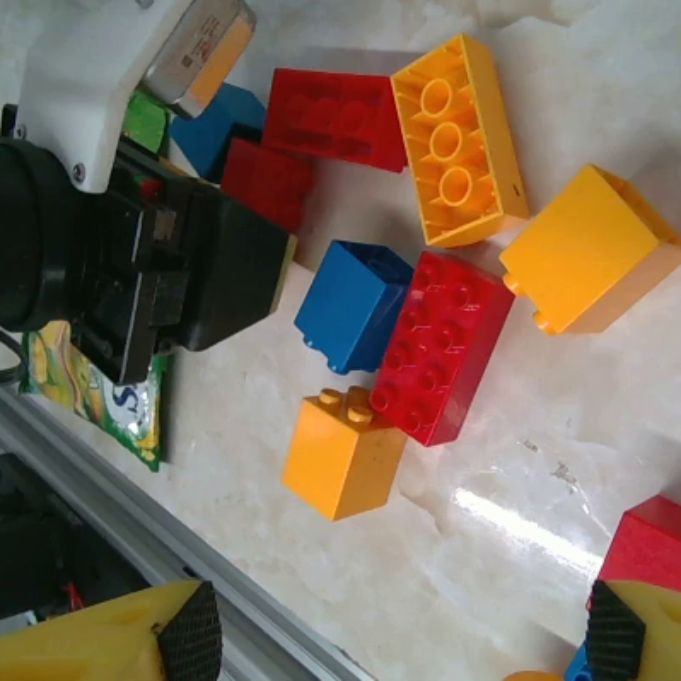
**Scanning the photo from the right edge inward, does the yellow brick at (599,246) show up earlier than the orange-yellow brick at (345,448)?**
Yes

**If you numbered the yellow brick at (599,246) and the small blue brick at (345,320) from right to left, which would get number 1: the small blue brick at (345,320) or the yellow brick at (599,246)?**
The yellow brick

